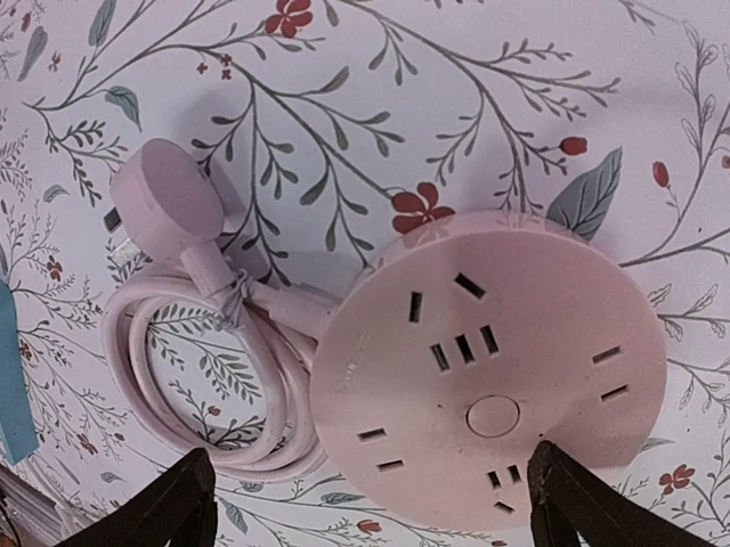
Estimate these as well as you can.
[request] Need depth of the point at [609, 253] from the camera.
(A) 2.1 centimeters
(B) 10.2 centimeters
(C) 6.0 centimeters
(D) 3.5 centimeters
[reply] B
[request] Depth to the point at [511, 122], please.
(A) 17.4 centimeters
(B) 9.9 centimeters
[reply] B
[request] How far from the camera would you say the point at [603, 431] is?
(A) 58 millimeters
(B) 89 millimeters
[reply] B
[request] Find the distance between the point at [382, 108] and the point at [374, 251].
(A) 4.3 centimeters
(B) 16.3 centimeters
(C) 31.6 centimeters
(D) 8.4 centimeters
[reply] A
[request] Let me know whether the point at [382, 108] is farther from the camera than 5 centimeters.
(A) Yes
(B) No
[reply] A
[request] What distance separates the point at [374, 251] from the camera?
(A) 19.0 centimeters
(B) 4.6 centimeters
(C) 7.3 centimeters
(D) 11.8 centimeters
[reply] D
